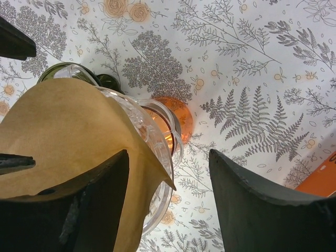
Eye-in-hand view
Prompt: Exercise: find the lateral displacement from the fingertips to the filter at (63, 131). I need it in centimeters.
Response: Left 7.2cm

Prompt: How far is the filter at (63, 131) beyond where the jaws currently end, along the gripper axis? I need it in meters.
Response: 0.008m

